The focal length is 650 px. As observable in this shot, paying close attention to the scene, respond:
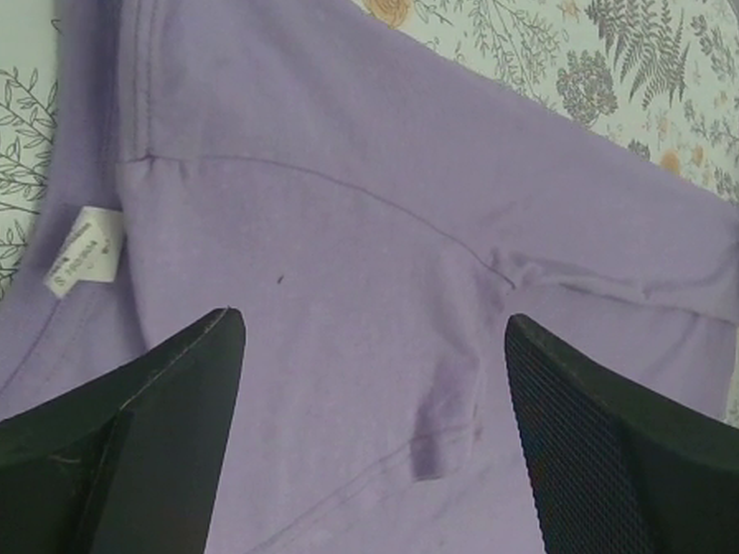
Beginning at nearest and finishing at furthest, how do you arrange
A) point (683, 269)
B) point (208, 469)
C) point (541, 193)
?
1. point (208, 469)
2. point (541, 193)
3. point (683, 269)

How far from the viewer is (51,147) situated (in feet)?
0.68

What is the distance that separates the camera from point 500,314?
0.37 meters

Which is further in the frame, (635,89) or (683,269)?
(683,269)

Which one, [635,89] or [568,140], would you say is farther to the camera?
[635,89]

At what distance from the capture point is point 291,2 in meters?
0.25

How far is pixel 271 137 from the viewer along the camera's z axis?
25.9 centimetres

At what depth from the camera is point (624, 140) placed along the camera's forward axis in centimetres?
45.1

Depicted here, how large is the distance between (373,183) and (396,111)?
0.04 m

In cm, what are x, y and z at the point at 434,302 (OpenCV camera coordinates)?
(3.4, 1.3, 33.6)

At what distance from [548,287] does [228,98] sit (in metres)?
0.24

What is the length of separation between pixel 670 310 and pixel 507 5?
303mm

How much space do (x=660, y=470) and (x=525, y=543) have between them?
0.39m

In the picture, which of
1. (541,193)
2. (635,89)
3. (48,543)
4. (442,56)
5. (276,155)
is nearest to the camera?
(48,543)

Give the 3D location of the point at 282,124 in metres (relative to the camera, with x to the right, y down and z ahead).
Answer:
(-0.035, -0.062, 0.262)

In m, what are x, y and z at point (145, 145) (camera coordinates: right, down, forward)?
(-0.079, -0.046, 0.227)

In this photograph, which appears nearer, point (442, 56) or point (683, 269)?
point (442, 56)

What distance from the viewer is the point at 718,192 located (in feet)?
1.89

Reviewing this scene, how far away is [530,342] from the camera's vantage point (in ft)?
0.40

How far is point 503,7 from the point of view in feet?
1.14

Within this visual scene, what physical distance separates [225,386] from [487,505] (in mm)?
295

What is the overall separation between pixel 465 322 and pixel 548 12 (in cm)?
19.0

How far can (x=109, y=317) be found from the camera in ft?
0.74
